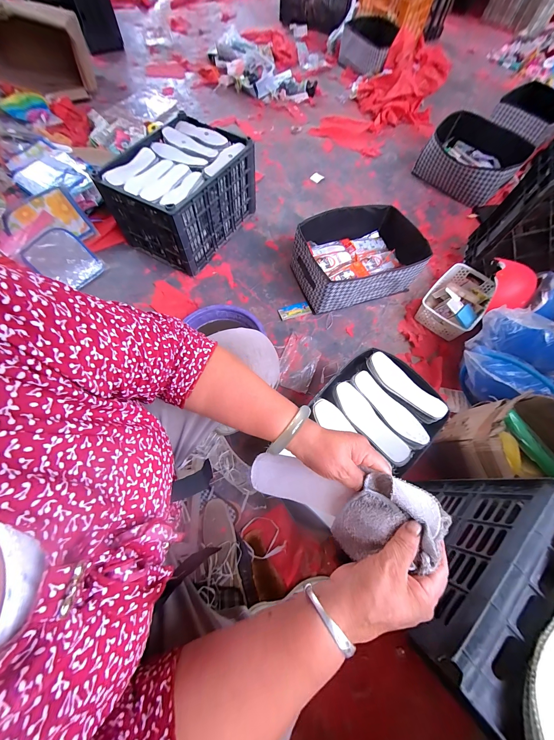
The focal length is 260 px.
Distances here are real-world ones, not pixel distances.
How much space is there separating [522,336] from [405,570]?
769 millimetres

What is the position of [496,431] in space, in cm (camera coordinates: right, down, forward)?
(49.6, 13.8, 58.6)

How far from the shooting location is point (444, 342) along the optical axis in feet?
3.173

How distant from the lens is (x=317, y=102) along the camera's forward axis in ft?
5.500

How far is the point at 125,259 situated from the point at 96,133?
93.9cm

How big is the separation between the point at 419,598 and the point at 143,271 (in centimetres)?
127.5

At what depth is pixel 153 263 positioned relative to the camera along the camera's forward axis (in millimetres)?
1120

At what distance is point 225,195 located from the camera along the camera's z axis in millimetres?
1017

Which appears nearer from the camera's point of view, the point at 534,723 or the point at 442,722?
the point at 534,723

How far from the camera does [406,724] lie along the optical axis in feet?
1.903

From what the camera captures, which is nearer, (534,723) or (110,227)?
(534,723)

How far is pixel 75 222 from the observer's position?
110.0 cm

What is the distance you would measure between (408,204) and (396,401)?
1.140 metres

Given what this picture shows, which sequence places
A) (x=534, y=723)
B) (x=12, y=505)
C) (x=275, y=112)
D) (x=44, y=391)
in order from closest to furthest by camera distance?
(x=12, y=505)
(x=44, y=391)
(x=534, y=723)
(x=275, y=112)

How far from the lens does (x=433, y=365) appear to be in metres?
0.928

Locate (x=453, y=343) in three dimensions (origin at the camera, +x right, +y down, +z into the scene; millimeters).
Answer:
(656, -99, 966)

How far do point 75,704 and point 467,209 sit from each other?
189.8 cm

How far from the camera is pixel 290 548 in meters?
0.683

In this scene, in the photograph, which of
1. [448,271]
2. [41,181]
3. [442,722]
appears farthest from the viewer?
[41,181]

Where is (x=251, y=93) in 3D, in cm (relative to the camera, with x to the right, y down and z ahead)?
(-16.3, -173.6, 163.5)

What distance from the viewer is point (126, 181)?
2.962ft

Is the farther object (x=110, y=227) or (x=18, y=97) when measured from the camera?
(x=18, y=97)

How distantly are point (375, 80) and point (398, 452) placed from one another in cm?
223.6
